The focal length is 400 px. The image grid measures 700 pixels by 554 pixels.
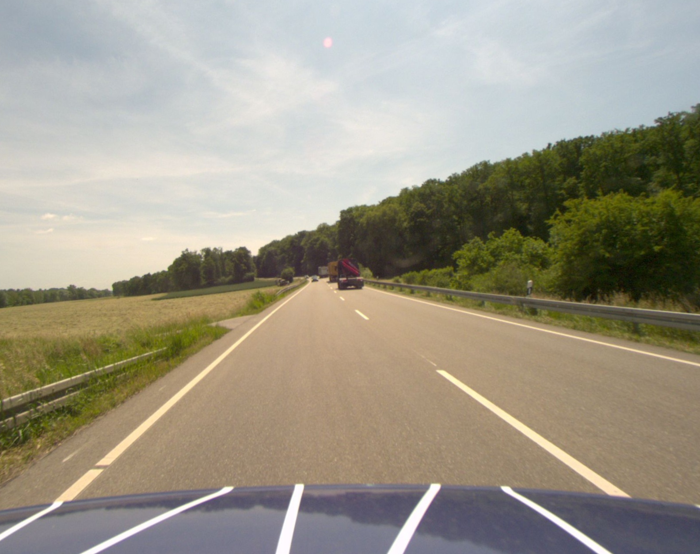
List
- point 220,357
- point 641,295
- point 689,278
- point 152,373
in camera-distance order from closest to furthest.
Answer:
point 152,373, point 220,357, point 689,278, point 641,295

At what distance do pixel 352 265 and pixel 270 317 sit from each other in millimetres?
29162

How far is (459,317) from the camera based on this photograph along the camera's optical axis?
15.4 meters

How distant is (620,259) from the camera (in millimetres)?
22492

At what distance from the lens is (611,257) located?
2017 centimetres

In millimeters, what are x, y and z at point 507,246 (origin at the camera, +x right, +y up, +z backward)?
(13912, 2702, -38872)

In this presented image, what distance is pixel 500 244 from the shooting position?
126ft

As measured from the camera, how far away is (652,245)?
21176 mm

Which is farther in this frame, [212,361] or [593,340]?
[593,340]

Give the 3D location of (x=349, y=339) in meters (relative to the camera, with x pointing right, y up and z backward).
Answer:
(-0.12, -1.66, -10.70)

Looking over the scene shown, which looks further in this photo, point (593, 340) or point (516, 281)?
point (516, 281)

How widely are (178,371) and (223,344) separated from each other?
3098 mm

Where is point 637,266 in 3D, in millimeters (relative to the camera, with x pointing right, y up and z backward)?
(13970, 502, -22107)

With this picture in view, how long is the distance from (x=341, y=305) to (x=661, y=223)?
1593 centimetres

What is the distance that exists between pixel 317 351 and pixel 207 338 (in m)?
3.29

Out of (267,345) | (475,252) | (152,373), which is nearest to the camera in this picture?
(152,373)

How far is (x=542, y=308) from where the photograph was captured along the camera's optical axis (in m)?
13.4

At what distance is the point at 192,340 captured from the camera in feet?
29.5

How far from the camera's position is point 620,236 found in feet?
72.3

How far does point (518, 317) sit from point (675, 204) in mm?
13427

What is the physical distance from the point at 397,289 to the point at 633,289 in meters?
17.3

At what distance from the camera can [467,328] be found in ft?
40.6
